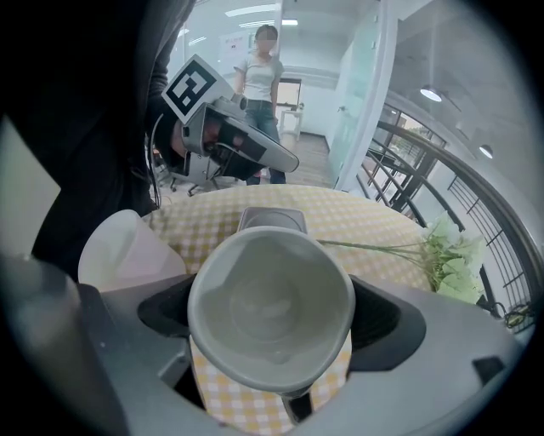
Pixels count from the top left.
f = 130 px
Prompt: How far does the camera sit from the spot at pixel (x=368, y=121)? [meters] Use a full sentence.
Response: In this image, the depth of the spot at pixel (x=368, y=121) is roughly 0.869 metres.

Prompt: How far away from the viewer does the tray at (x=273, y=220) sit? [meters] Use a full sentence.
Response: The picture puts the tray at (x=273, y=220) at a depth of 0.177 metres.

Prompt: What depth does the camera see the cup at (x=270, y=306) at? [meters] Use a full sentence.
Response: The cup at (x=270, y=306) has a depth from the camera of 0.095 metres.

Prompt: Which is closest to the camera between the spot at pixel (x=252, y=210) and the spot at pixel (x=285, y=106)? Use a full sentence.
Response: Measured from the camera, the closer of the spot at pixel (x=252, y=210) and the spot at pixel (x=285, y=106) is the spot at pixel (x=252, y=210).

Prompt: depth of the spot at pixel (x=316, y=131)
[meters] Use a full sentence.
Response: The depth of the spot at pixel (x=316, y=131) is 3.310 metres.

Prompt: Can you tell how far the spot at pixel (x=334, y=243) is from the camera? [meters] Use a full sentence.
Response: From the lens, the spot at pixel (x=334, y=243) is about 0.174 metres away.

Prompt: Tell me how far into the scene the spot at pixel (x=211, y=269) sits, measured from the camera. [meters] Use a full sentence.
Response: The spot at pixel (x=211, y=269) lies at roughly 0.073 metres from the camera.

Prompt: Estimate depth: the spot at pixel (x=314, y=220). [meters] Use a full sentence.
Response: The spot at pixel (x=314, y=220) sits 0.205 metres from the camera.

